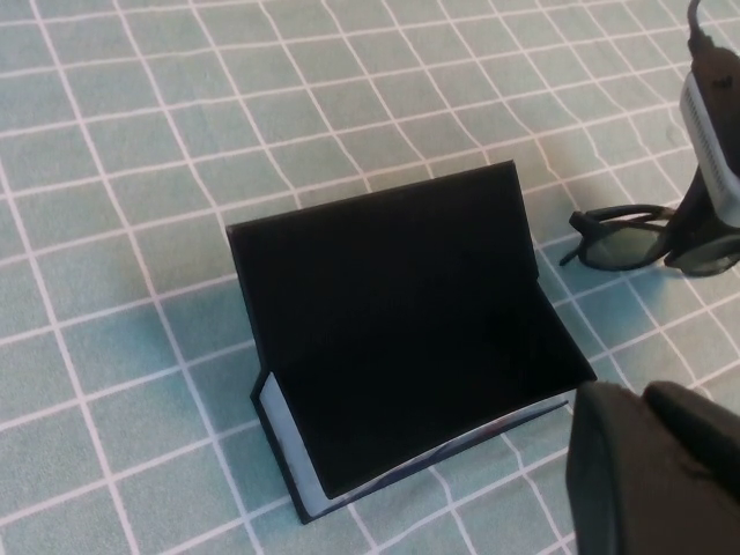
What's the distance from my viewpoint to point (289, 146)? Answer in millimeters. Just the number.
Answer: 435
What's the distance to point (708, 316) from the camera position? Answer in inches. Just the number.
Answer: 18.2
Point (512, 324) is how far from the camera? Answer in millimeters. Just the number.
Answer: 368
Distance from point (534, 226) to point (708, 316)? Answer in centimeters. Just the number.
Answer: 12.8
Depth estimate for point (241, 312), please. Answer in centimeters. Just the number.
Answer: 37.0
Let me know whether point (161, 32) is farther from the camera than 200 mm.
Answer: yes
